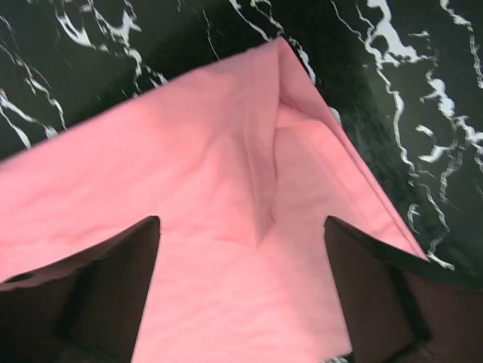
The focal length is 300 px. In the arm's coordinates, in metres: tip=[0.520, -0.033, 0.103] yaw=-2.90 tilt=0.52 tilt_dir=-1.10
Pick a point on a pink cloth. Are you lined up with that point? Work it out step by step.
Pink cloth: at (235, 153)
Going straight down, the gripper lands at: (257, 167)
Error right in the image: about -0.017 m
Error up in the image: about 0.011 m
Image right, in the arm's axes = (cos(yaw), sin(yaw)) = (cos(-2.90), sin(-2.90)) = (-0.971, -0.239)
Image up, in the arm's axes = (-sin(yaw), cos(yaw)) = (0.239, -0.971)
Move = error right * image right + error up * image up = -0.017 * (-0.971, -0.239) + 0.011 * (0.239, -0.971) = (0.019, -0.007) m
Target = tip + move = (0.520, -0.033) + (0.019, -0.007) = (0.539, -0.040) m
Distance to move = sqrt(0.019^2 + (-0.007)^2) = 0.02025 m
Lined up (within 0.02 m)? 0.02025 >= 0.02, so no
